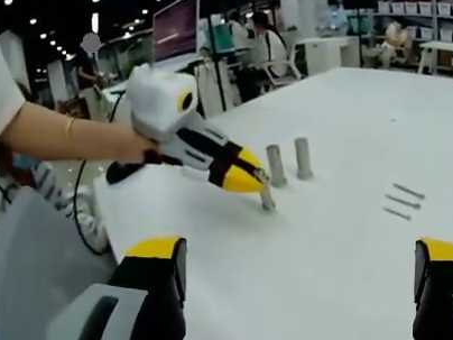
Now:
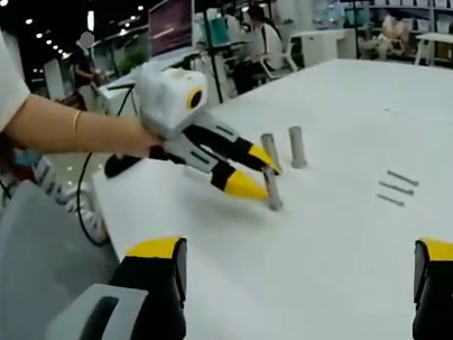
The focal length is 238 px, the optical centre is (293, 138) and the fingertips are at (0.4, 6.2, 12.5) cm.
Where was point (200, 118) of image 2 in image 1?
[191, 121]
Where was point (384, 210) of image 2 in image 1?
[390, 223]
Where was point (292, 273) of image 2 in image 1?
[293, 281]
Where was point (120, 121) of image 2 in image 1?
[113, 126]
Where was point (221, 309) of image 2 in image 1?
[220, 314]
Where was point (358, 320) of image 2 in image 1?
[360, 327]
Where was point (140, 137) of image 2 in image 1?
[134, 141]
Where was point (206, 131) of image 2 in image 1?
[197, 135]
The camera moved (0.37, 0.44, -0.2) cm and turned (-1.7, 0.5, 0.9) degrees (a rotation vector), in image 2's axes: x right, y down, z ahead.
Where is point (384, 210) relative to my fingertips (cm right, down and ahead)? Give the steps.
Match in image 1: (390, 223)
Lens distortion: too large to triangulate
Depth: about 26.7 cm
Right of the camera: about 11.1 cm
Down from the camera: about 8.9 cm
Offset = (right, down, depth) - fingertips = (11.1, 8.9, 26.7) - (0.4, 6.2, 12.5) = (10.7, 2.7, 14.2) cm
Between the fingers? no
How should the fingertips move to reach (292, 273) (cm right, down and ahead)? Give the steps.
Match in image 1: (293, 281)
Lens distortion: too large to triangulate
Depth: about 21.0 cm
Right of the camera: about -0.2 cm
Down from the camera: about 13.4 cm
Offset = (right, down, depth) - fingertips = (-0.2, 13.4, 21.0) - (0.4, 6.2, 12.5) = (-0.6, 7.2, 8.5) cm
Between the fingers? no
